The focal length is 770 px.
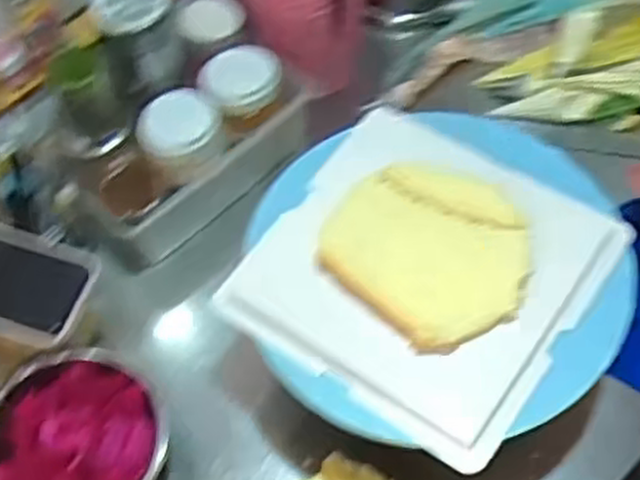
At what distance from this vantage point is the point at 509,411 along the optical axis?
541 mm

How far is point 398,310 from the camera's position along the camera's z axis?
0.55 metres

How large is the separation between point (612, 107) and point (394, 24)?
261mm

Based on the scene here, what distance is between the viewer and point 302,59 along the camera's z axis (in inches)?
33.36

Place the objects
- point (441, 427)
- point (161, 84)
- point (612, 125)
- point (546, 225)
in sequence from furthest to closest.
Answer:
point (612, 125)
point (161, 84)
point (546, 225)
point (441, 427)

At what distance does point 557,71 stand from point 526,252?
1.165ft

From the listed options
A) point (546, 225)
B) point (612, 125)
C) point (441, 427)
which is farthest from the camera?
point (612, 125)

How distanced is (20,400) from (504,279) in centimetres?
40.4

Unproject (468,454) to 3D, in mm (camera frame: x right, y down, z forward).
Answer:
(104, 150, 526)

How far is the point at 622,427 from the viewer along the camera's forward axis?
721mm

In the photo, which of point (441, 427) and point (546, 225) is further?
point (546, 225)

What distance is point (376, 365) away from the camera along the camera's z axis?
555mm

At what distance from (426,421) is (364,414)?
4.5 centimetres

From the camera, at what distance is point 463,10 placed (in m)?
0.91

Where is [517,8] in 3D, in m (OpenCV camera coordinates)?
(0.215, -0.249, 0.882)

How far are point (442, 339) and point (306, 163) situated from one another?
0.671 ft

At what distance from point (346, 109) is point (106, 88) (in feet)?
0.88

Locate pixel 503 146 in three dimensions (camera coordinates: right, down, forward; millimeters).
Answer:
(154, -76, 666)

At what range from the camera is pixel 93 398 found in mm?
623

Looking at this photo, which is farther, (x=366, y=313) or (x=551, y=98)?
(x=551, y=98)

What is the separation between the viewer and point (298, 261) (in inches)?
23.51

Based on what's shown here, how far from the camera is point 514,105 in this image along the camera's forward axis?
2.781ft

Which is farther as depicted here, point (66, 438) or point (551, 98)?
point (551, 98)
